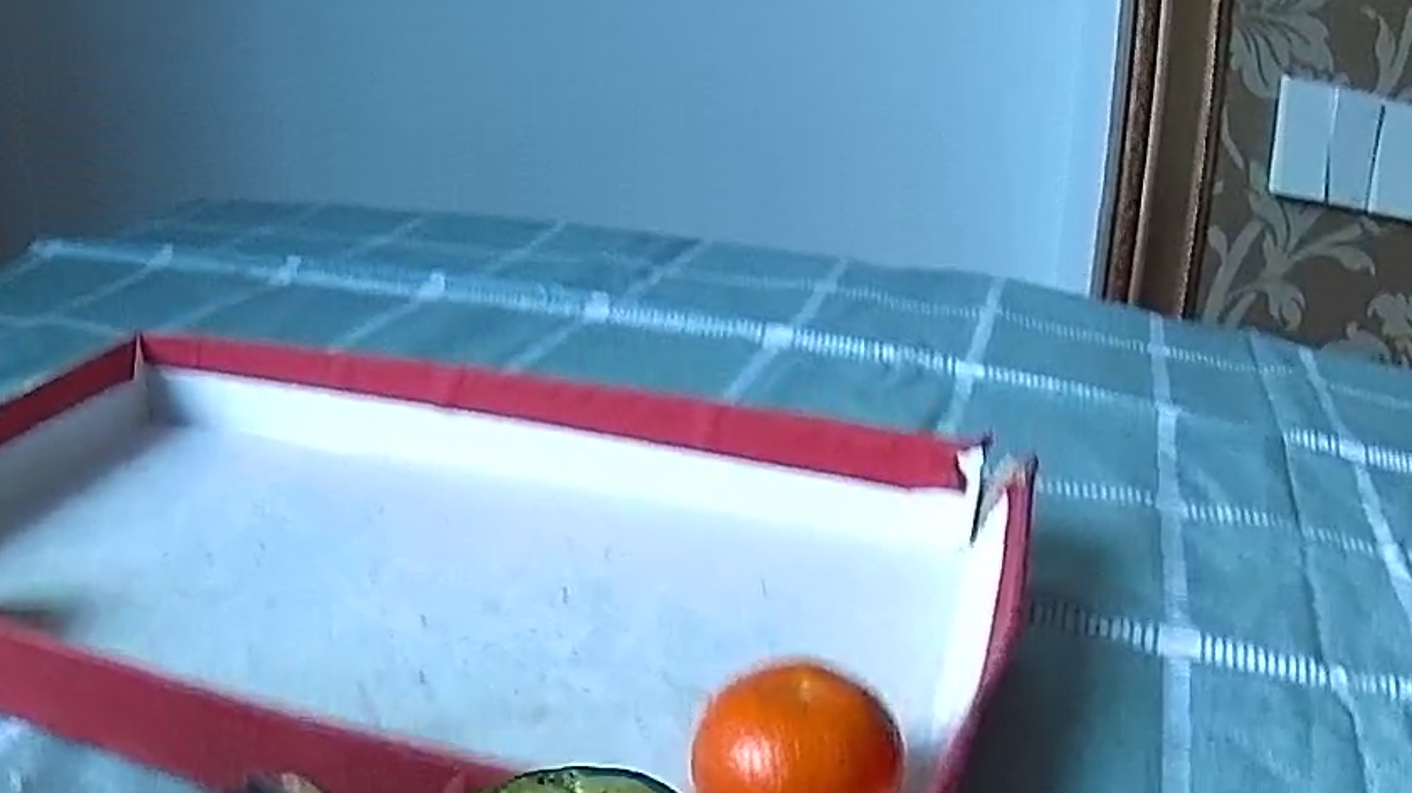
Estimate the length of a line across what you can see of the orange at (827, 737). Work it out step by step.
Physical size ≈ 4.3 cm
Endpoints: (695, 734), (902, 740)
Size in the image = √((902 − 695)² + (740 − 734)²) = 207 px
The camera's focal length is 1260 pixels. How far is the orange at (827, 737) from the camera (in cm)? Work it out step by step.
Distance from the camera = focal length × physical size / size in the image = 1260 × 4.3 / 207 = 26.2 cm
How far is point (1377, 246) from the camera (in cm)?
80.7
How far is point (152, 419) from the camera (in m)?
0.47
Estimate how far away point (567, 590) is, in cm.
35.8
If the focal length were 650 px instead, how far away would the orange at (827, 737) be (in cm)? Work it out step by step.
Distance from the camera = focal length × physical size / size in the image = 650 × 4.3 / 207 = 13.5 cm
